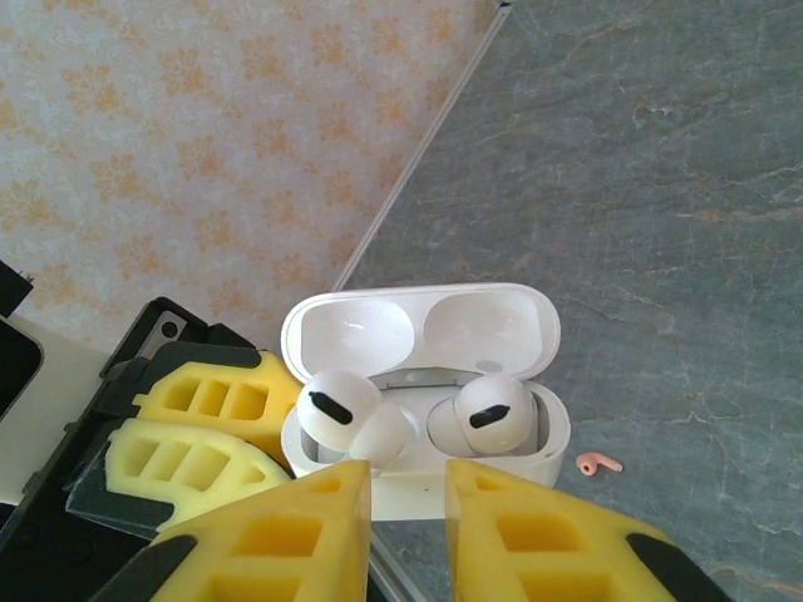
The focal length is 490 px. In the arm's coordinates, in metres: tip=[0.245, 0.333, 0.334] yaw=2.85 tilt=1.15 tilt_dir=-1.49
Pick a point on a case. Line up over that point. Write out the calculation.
Case: pixel (408, 493)
Going straight down, the gripper lands at: (432, 487)
Offset right in the image ≈ -0.008 m
Offset up in the image ≈ 0.000 m
Image right, in the arm's axes = (cos(yaw), sin(yaw)) = (cos(2.85), sin(2.85)) = (-0.958, 0.287)
Image up, in the arm's axes = (-sin(yaw), cos(yaw)) = (-0.287, -0.958)
Move = offset right · image right + offset up · image up = -0.008 · (-0.958, 0.287) + 0.000 · (-0.287, -0.958) = (0.008, -0.002) m
New position = tip + move = (0.245, 0.333) + (0.008, -0.002) = (0.253, 0.331) m
Length of the move = √(0.008² + (-0.002)²) = 0.008 m
Already lined up (within 0.02 m)? 0.008 < 0.02, so yes
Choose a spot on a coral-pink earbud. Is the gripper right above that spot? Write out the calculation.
Coral-pink earbud: pixel (601, 463)
Going straight down, the gripper lands at: (432, 487)
Offset right in the image ≈ -0.067 m, after correcting for the viewing angle (in raw pixels, the point is right of the landing spot)
Offset up in the image ≈ 0.071 m
Image right, in the arm's axes = (cos(yaw), sin(yaw)) = (cos(2.85), sin(2.85)) = (-0.958, 0.287)
Image up, in the arm's axes = (-sin(yaw), cos(yaw)) = (-0.287, -0.958)
Move = offset right · image right + offset up · image up = -0.067 · (-0.958, 0.287) + 0.071 · (-0.287, -0.958) = (0.044, -0.087) m
New position = tip + move = (0.245, 0.333) + (0.044, -0.087) = (0.289, 0.246) m
Length of the move = √(0.044² + (-0.087)²) = 0.097 m
Lined up (within 0.02 m)? 0.097 ≥ 0.02, so no
